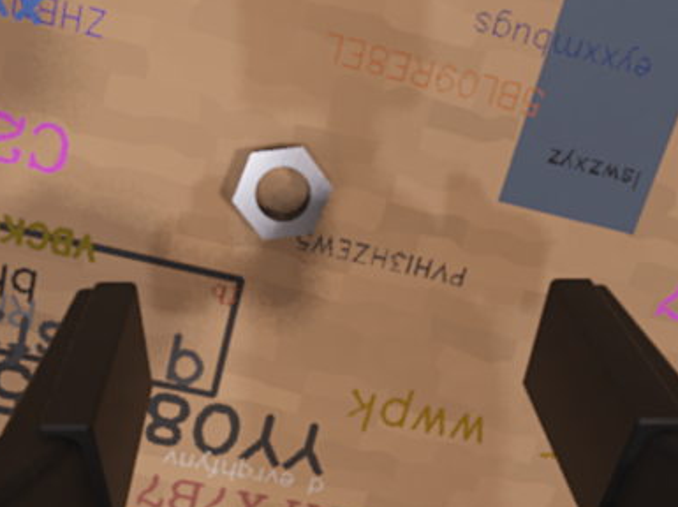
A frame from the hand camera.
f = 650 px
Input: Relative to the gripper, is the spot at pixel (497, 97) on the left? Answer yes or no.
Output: no
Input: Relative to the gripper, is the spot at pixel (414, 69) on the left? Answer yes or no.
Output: no
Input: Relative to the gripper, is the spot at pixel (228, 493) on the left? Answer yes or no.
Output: yes
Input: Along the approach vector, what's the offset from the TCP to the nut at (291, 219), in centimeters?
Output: 8.5 centimeters
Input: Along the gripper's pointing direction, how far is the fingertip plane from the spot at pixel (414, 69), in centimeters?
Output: 11.2 centimeters
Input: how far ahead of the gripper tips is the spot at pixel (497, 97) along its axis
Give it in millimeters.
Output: 110 millimeters
